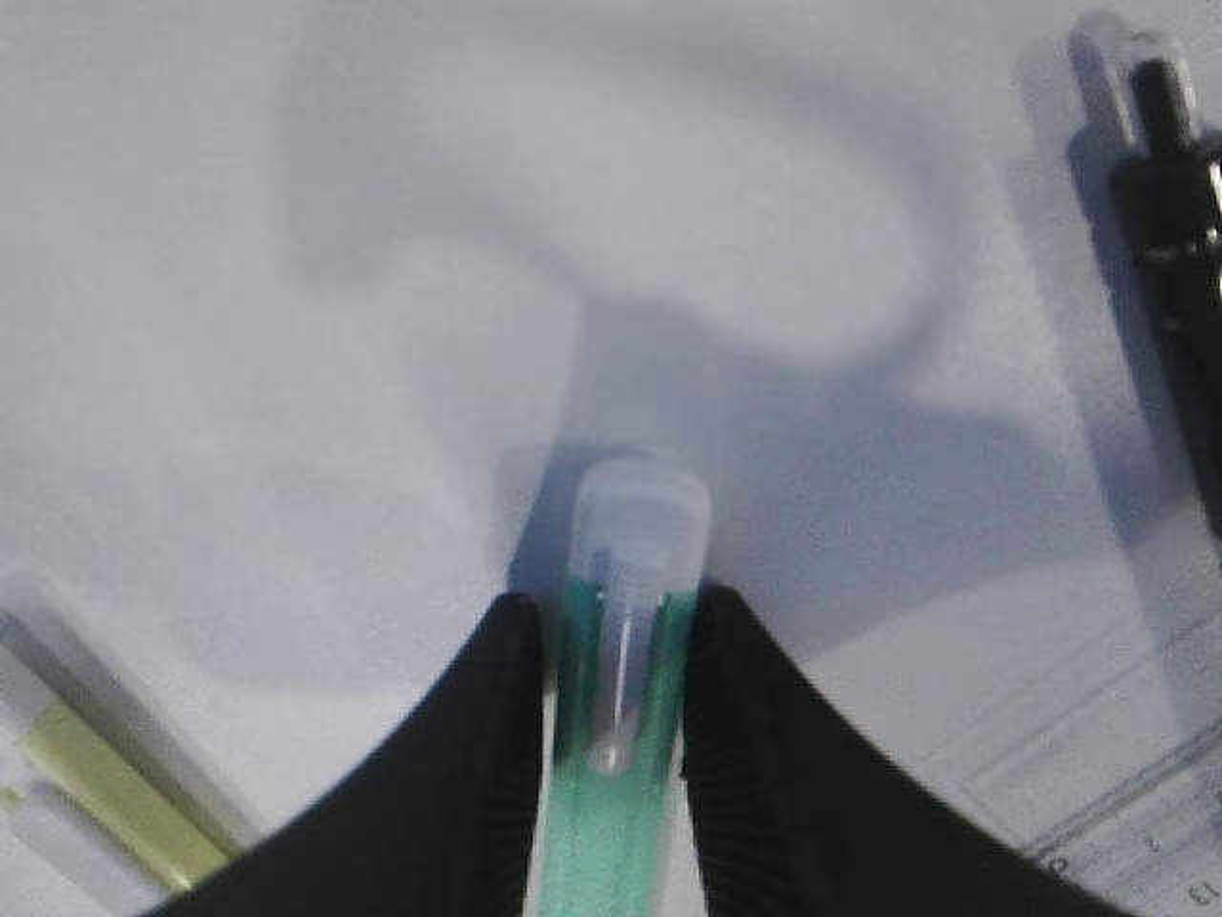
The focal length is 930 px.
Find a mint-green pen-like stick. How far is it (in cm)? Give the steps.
Location: (642, 511)
Endpoints: (558, 683), (681, 698)
Apparent span = √((681 − 558)² + (698 − 683)²) = 124 px
Physical span ≈ 1.5 cm
Distance = focal length × physical span ÷ apparent span = 930 × 1.5 ÷ 124 = 11.2 cm
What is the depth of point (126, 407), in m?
0.12
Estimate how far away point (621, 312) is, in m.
0.11
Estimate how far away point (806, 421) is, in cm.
11.0
